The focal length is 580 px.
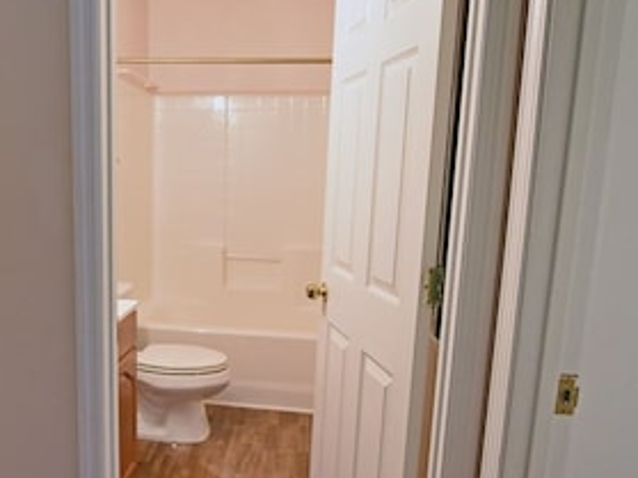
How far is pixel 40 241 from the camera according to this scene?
118cm

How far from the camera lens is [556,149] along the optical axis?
1113 mm

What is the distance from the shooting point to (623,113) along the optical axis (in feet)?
4.14

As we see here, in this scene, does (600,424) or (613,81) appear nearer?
(613,81)

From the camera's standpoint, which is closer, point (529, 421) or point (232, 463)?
point (529, 421)

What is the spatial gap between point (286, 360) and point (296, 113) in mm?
1530

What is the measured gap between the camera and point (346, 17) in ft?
6.17

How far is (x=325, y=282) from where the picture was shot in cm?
198

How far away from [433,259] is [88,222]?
0.77 metres

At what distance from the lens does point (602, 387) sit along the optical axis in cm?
131

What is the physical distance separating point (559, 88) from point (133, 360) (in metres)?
1.72

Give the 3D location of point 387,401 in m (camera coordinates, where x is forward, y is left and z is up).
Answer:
(1.52, -0.16, -0.42)

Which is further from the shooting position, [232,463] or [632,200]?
[232,463]

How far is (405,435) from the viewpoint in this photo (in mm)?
1413

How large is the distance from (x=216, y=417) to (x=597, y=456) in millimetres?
2093

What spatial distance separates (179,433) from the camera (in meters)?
2.67

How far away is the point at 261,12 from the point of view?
3607 millimetres

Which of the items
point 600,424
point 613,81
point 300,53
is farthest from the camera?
point 300,53

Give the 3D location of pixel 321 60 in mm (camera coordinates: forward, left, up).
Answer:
(3330, 36, 974)

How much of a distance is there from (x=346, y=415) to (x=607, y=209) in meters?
0.90

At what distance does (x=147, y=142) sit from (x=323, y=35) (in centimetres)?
125

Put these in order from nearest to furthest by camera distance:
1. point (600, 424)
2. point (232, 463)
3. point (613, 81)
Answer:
point (613, 81) < point (600, 424) < point (232, 463)
